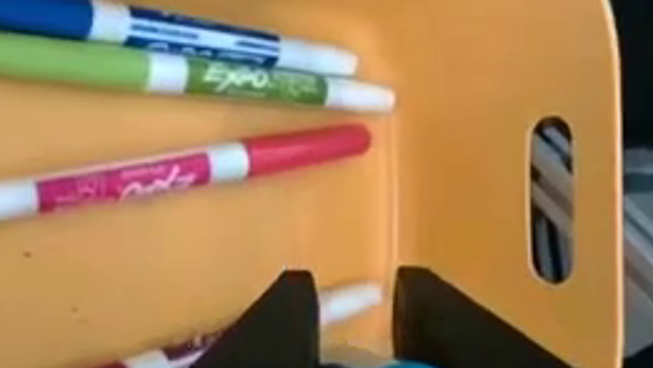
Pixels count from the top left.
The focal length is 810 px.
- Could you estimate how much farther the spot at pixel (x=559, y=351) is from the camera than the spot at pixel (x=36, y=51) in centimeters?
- 3.4 centimeters.
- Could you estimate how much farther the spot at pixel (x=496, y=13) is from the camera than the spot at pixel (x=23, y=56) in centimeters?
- 4.1 centimeters.
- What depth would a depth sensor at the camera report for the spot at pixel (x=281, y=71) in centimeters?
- 23.6 centimeters.
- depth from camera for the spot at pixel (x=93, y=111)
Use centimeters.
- 20.6 centimeters.
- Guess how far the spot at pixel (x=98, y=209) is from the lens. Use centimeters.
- 20.7 centimeters.
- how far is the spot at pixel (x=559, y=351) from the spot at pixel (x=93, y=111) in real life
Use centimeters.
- 13.9 centimeters.
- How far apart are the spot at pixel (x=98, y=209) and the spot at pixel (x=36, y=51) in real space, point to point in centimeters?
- 4.4 centimeters.
